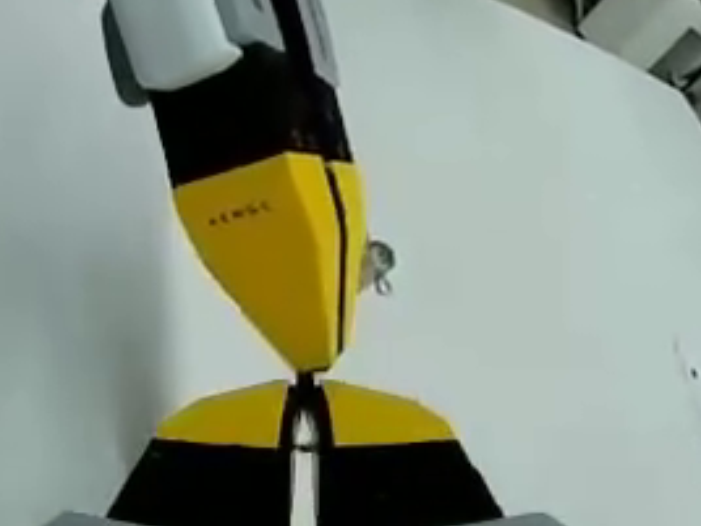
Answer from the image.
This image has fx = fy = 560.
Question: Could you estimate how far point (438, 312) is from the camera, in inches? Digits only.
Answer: 12

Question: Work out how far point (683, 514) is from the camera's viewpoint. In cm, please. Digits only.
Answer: 35

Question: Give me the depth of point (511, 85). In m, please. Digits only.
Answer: 0.50

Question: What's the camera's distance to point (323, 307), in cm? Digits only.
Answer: 11

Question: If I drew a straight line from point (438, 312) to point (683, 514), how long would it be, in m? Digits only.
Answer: 0.28

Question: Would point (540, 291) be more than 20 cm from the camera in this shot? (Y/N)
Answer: Y

